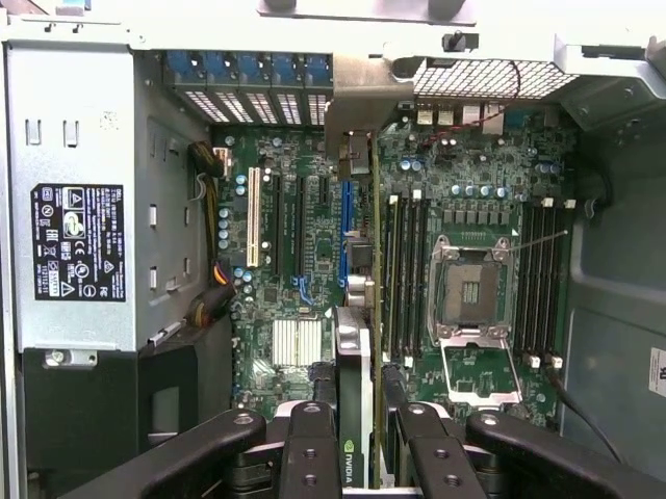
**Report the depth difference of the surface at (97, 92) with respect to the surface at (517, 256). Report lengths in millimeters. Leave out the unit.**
-156

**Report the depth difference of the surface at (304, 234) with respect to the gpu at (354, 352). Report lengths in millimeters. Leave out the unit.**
233

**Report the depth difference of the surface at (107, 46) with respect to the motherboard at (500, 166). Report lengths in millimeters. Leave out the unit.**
-153

